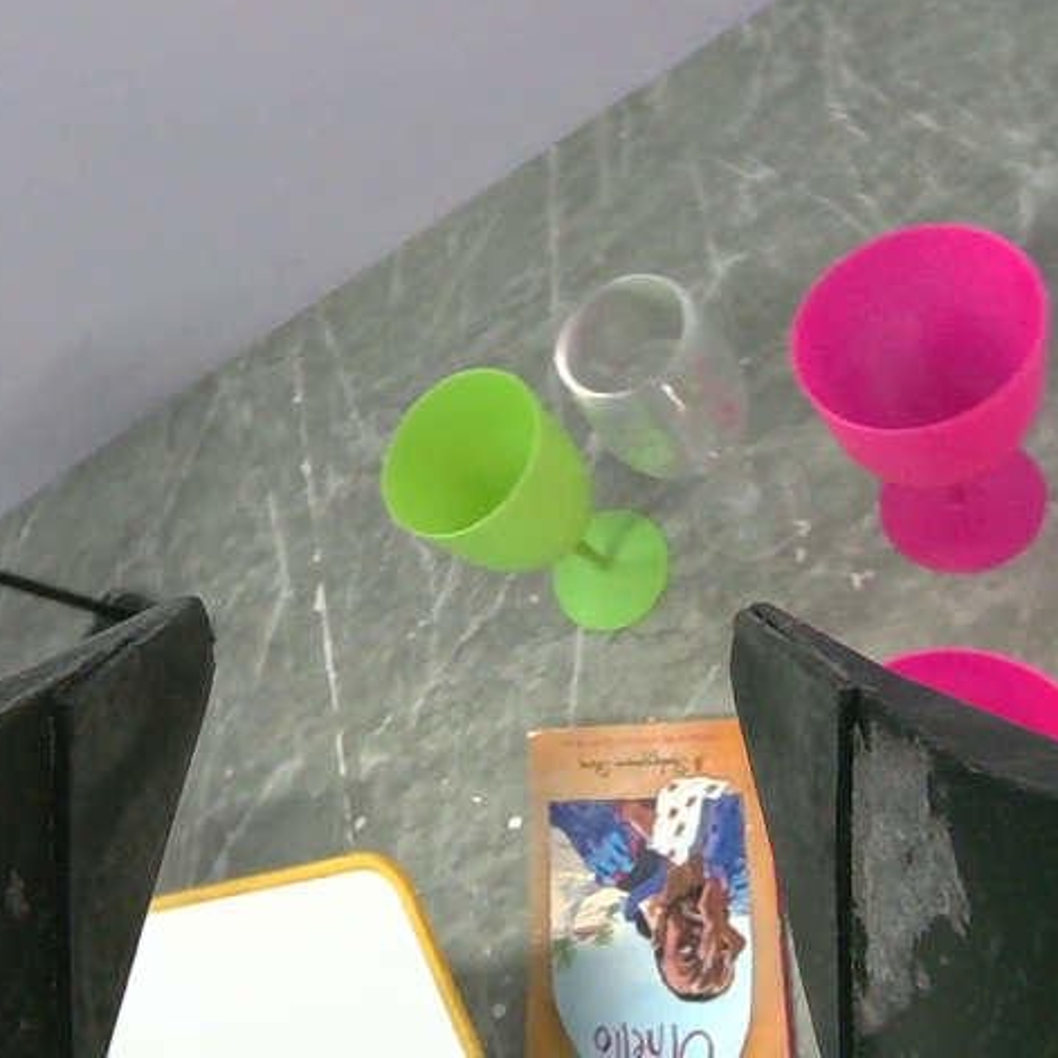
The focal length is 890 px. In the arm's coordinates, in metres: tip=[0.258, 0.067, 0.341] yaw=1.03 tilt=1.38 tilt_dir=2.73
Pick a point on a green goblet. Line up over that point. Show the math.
Green goblet: at (484, 472)
Where the gripper would land: (881, 822)
Gap right in the picture ≈ -0.142 m
Gap up in the picture ≈ 0.167 m
Picture right, in the arm's axes = (cos(yaw), sin(yaw)) = (cos(1.03), sin(1.03)) = (0.515, 0.857)
Picture up, in the arm's axes = (-sin(yaw), cos(yaw)) = (-0.857, 0.515)
Move = gap right · picture right + gap up · picture up = -0.142 · (0.515, 0.857) + 0.167 · (-0.857, 0.515) = (-0.216, -0.036) m
New position = tip + move = (0.258, 0.067) + (-0.216, -0.036) = (0.042, 0.031) m
Distance to move = √((-0.216)² + (-0.036)²) = 0.219 m
Already lined up (within 0.02 m)? 0.219 ≥ 0.02, so no
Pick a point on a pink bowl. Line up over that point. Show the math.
Pink bowl: at (998, 686)
Where the gripper would land: (881, 822)
Gap right in the picture ≈ 0.067 m
Gap up in the picture ≈ 0.019 m
Picture right, in the arm's axes = (cos(yaw), sin(yaw)) = (cos(1.03), sin(1.03)) = (0.515, 0.857)
Picture up, in the arm's axes = (-sin(yaw), cos(yaw)) = (-0.857, 0.515)
Move = gap right · picture right + gap up · picture up = 0.067 · (0.515, 0.857) + 0.019 · (-0.857, 0.515) = (0.018, 0.067) m
New position = tip + move = (0.258, 0.067) + (0.018, 0.067) = (0.276, 0.134) m
Distance to move = √(0.018² + 0.067²) = 0.069 m
Already lined up (within 0.02 m)? 0.069 ≥ 0.02, so no
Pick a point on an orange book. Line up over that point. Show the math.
Orange book: at (654, 879)
Where the gripper would land: (881, 822)
Gap right in the picture ≈ -0.110 m
Gap up in the picture ≈ -0.021 m
Picture right, in the arm's axes = (cos(yaw), sin(yaw)) = (cos(1.03), sin(1.03)) = (0.515, 0.857)
Picture up, in the arm's axes = (-sin(yaw), cos(yaw)) = (-0.857, 0.515)
Move = gap right · picture right + gap up · picture up = -0.110 · (0.515, 0.857) + (-0.021) · (-0.857, 0.515) = (-0.039, -0.105) m
New position = tip + move = (0.258, 0.067) + (-0.039, -0.105) = (0.219, -0.038) m
Distance to move = √((-0.039)² + (-0.105)²) = 0.112 m
Already lined up (within 0.02 m)? 0.112 ≥ 0.02, so no
